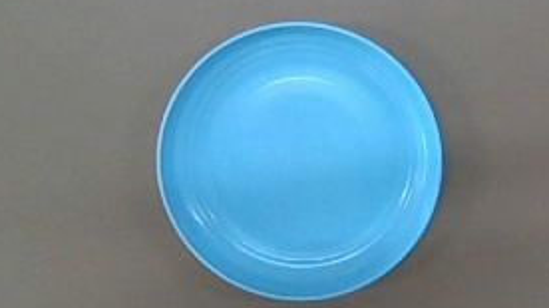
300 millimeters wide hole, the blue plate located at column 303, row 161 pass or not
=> Yep.
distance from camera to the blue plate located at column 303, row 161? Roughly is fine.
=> 554 millimeters.
